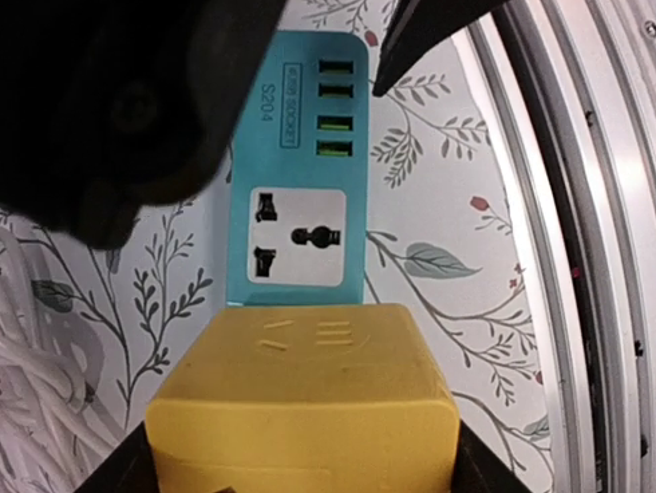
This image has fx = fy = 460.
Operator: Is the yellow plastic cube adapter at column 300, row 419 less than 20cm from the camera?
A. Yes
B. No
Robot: A.
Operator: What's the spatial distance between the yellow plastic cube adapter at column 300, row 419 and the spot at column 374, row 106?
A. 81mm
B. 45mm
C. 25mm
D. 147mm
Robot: D.
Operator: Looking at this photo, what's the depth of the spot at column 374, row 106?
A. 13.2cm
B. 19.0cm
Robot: B.
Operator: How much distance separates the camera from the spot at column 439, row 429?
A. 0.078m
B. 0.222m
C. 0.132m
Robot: A.
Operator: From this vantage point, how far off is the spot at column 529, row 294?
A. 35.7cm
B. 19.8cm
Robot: B.
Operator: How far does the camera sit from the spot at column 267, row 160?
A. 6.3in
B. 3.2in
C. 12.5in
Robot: A.
